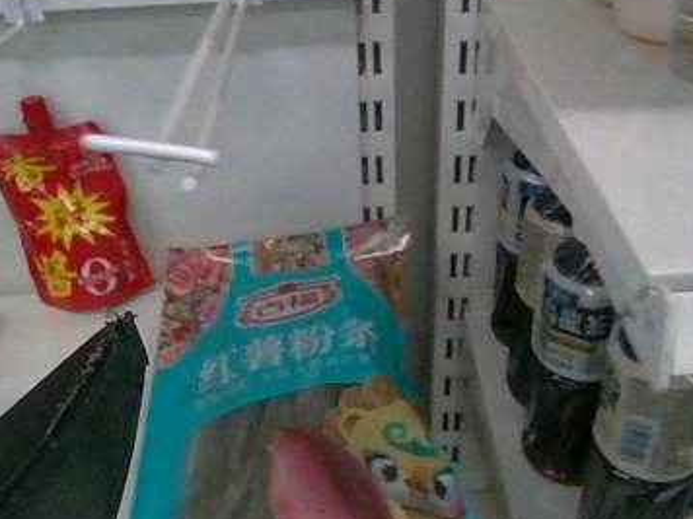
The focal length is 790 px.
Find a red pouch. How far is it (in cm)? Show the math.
Pixel: (67, 197)
Edge pixels: (27, 100), (107, 307)
Apparent size = √((107 − 27)² + (307 − 100)²) = 222 px
Physical size ≈ 17.4 cm
Distance = focal length × physical size ÷ apparent size = 790 × 17.4 ÷ 222 = 61.9 cm
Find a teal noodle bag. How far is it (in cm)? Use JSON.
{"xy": [300, 498], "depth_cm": 41.8}
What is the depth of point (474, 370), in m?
0.66
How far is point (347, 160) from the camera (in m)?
0.63
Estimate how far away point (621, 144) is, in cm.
35.0
